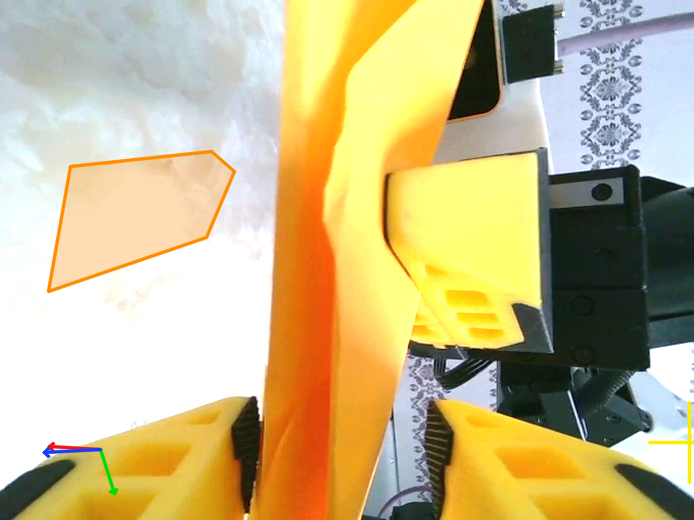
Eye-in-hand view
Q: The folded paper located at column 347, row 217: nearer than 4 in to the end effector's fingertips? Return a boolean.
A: True
